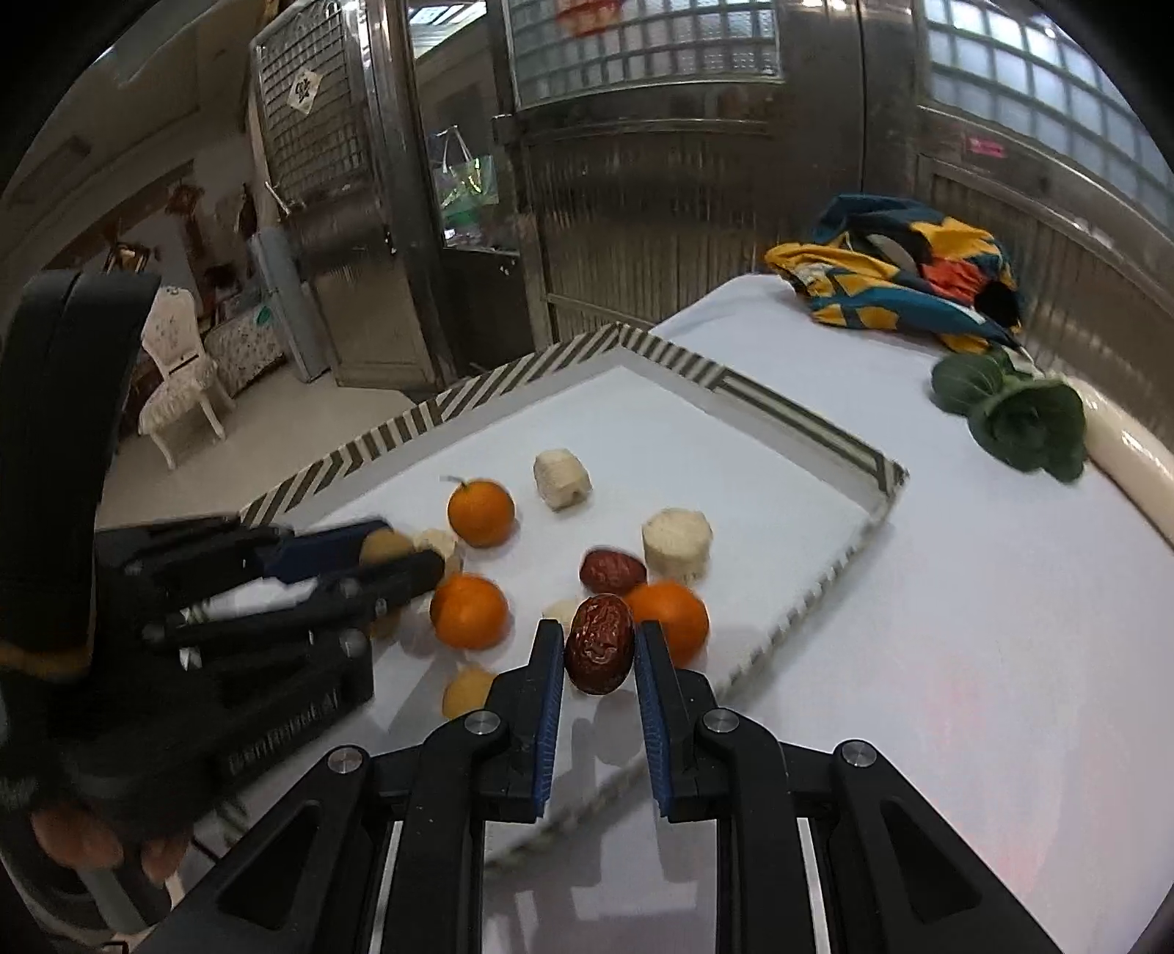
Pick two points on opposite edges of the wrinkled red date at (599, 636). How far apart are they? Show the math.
Real size ≈ 2.8 cm
Edge pixels: (599, 595), (599, 694)
Size in pixels = 694 - 595 = 99 px
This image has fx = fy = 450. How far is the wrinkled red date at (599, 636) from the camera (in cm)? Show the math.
Distance = focal length × real size / size in pixels = 450 × 2.8 / 99 = 12.7 cm
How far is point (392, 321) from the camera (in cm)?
172.6
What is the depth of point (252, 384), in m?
2.524
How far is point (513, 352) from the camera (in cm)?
158.1
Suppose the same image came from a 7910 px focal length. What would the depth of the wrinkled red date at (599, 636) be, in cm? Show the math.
Distance = focal length × real size / size in pixels = 7910 × 2.8 / 99 = 223.7 cm
